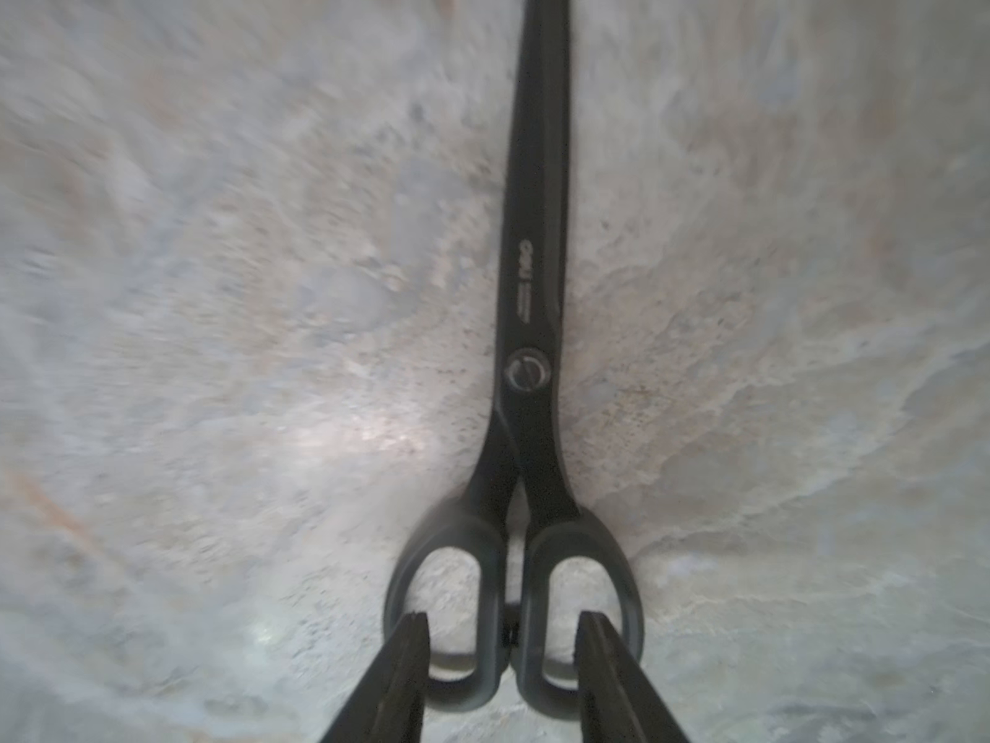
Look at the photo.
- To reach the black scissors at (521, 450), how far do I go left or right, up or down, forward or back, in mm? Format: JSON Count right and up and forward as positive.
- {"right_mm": 3, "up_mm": 31, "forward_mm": 18}
